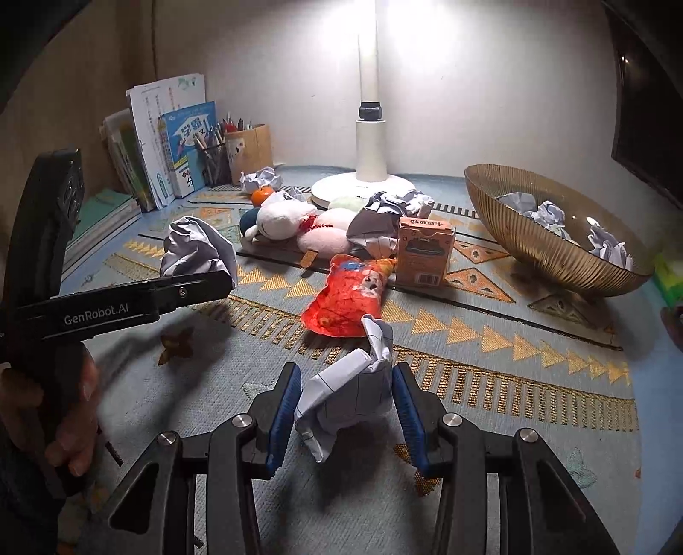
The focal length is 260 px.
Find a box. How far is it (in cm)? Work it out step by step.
Position in the image: (425, 241)
Endpoints: (397, 250), (450, 254)
Apparent size = √((450 − 397)² + (254 − 250)²) = 53 px
True size ≈ 4.1 cm
Distance from the camera = focal length × true size ÷ apparent size = 260 × 4.1 ÷ 53 = 20.1 cm
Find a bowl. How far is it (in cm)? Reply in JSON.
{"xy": [567, 264], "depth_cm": 15.3}
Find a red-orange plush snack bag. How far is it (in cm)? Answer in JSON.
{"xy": [352, 293], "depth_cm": 17.9}
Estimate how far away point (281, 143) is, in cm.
46.9
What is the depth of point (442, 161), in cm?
37.5
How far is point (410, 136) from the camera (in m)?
0.37
